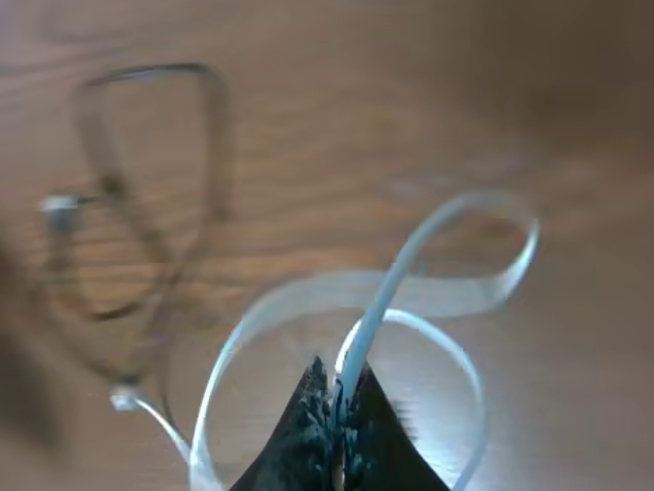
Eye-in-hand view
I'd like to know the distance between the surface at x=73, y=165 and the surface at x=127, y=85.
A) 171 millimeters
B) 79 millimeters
B
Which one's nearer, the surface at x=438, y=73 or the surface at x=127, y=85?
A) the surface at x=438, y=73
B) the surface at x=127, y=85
A
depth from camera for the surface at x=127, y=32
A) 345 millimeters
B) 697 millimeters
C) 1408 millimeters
A
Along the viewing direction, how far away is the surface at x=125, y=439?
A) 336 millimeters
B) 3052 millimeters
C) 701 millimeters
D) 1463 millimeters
A
